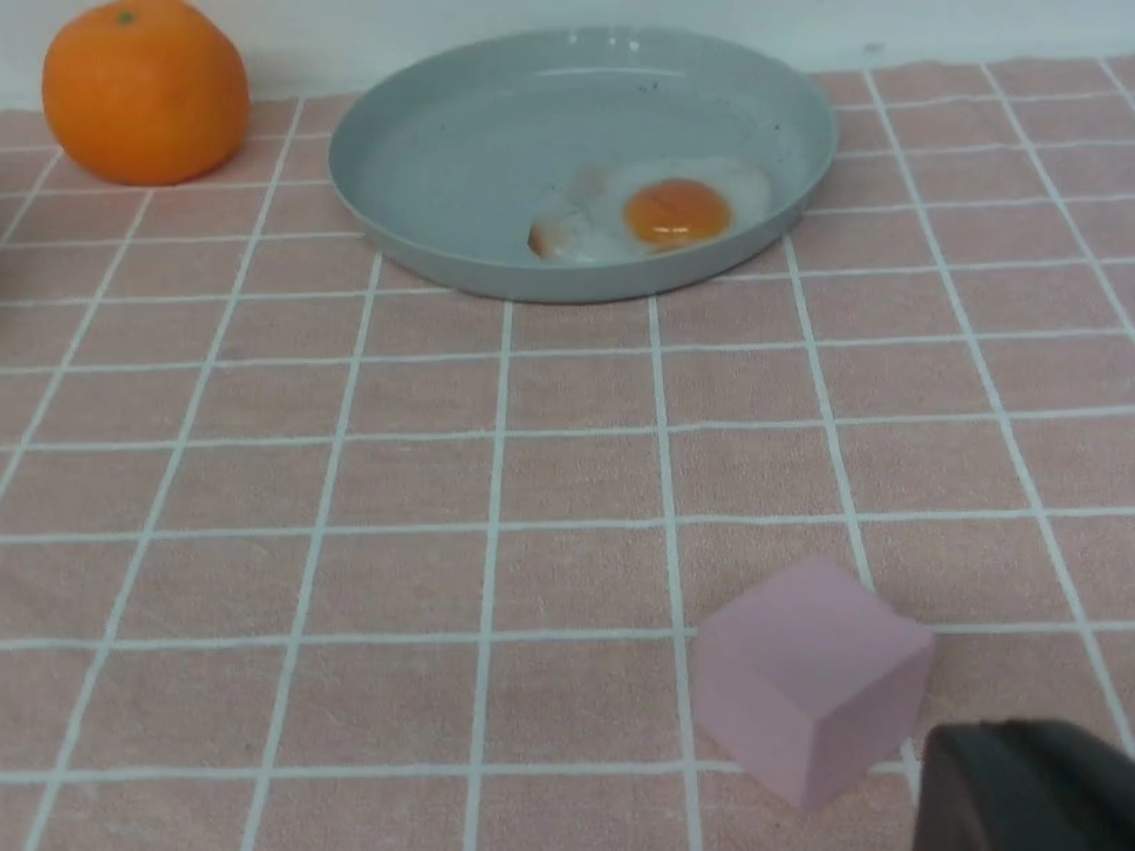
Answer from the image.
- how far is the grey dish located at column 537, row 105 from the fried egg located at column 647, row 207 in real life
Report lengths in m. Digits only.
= 0.106
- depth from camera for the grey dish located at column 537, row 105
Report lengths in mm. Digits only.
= 511
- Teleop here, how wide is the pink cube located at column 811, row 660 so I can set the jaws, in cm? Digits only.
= 5.1
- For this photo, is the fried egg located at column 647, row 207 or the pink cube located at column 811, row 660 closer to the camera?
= pink cube
